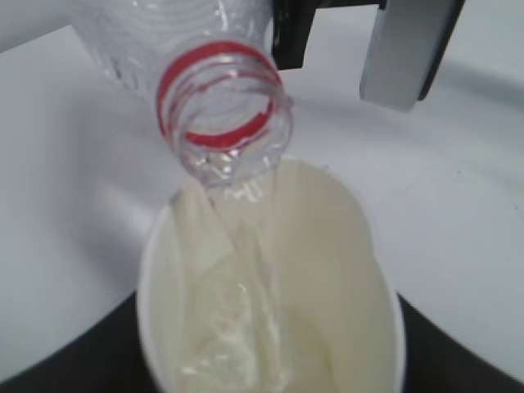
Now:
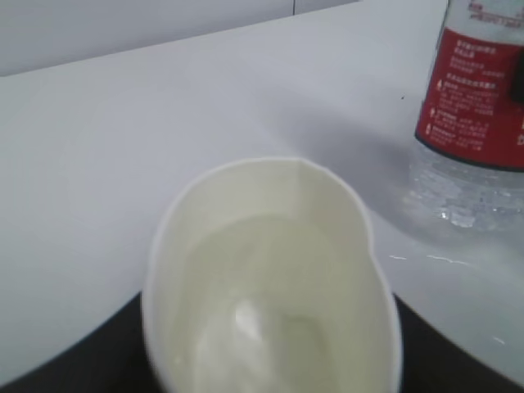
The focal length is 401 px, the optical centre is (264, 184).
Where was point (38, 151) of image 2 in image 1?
out of view
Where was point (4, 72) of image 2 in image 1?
out of view
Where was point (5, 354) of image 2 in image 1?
out of view
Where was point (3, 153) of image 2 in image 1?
out of view
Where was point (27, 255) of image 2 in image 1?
out of view
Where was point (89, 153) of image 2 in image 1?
out of view
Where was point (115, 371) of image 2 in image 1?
on the gripper
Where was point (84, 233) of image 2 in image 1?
out of view
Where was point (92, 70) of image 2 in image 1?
out of view
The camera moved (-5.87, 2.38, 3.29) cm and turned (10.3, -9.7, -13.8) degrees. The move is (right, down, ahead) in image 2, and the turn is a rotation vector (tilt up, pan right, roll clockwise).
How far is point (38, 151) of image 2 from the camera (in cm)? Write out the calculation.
In image 1: out of view, so can't triangulate
Depth ~ 25.4 cm
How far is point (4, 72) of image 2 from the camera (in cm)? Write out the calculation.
In image 1: out of view, so can't triangulate
Depth ~ 32.3 cm
